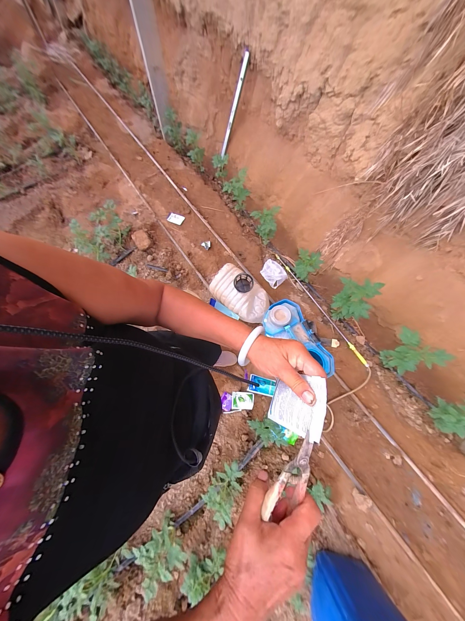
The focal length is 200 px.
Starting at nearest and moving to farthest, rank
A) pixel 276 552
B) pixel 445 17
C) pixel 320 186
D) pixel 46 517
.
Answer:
pixel 46 517 < pixel 276 552 < pixel 445 17 < pixel 320 186

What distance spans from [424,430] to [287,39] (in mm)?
2353

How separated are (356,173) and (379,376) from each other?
118.3 centimetres

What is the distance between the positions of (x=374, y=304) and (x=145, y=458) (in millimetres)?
1444

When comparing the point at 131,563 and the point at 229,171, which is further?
the point at 229,171

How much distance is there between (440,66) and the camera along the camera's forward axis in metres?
0.769

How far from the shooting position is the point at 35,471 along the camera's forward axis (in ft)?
0.494

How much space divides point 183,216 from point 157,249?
36.7 centimetres

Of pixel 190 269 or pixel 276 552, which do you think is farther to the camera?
pixel 190 269

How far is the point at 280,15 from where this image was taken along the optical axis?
107.0 cm

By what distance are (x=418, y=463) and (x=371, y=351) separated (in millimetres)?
590

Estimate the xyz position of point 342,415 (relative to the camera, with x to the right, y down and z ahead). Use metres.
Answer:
(0.628, 0.596, 1.155)

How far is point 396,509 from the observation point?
1009 mm

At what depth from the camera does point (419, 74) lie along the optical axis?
32.57 inches

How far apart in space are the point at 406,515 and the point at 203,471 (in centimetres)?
103.1

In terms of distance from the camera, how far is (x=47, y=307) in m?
0.199

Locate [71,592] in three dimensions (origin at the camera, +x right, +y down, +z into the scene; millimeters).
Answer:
(-600, 1050, 756)

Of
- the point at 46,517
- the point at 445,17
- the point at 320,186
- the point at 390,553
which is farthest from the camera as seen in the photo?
the point at 320,186

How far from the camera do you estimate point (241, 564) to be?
0.743 ft

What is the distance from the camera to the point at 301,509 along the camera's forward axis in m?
0.252

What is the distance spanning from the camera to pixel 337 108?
110.1cm

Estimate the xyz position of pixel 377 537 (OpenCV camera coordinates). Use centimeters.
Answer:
(68.6, 107.4, 95.8)

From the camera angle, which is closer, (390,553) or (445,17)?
(445,17)
